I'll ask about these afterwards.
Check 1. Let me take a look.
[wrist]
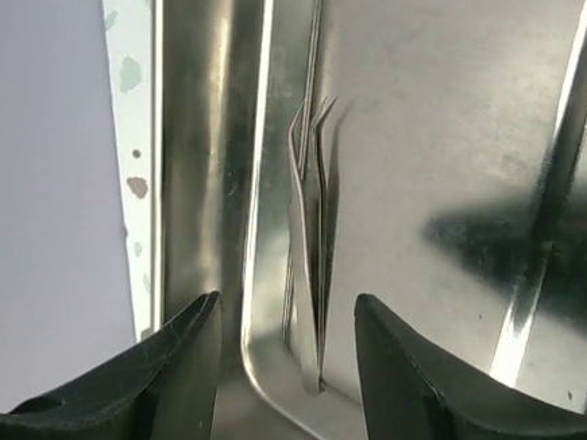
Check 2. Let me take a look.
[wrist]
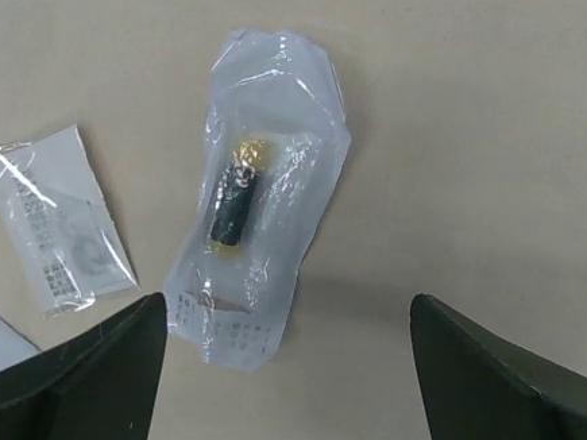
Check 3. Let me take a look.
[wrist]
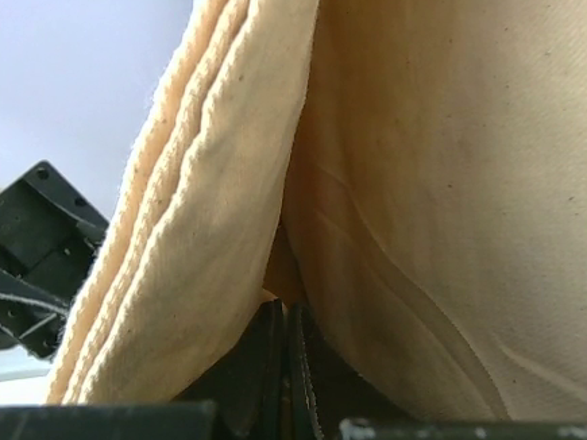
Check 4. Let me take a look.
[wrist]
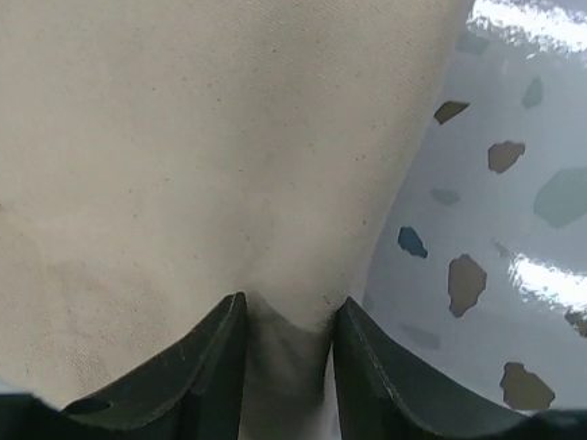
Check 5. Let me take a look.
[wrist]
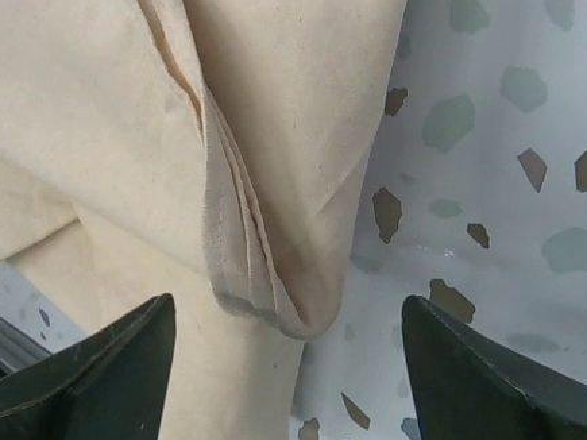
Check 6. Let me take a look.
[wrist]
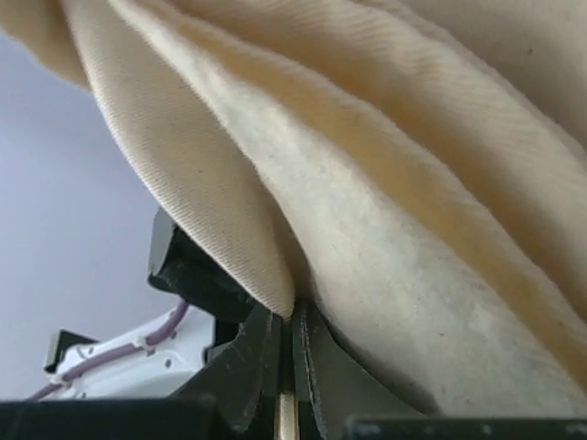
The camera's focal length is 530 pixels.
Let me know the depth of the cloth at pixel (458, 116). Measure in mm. 100
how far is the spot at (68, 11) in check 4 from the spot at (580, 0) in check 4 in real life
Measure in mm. 148
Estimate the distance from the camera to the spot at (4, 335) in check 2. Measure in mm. 221
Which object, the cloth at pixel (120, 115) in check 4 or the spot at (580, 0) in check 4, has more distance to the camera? cloth at pixel (120, 115) in check 4
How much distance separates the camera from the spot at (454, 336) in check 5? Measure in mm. 108
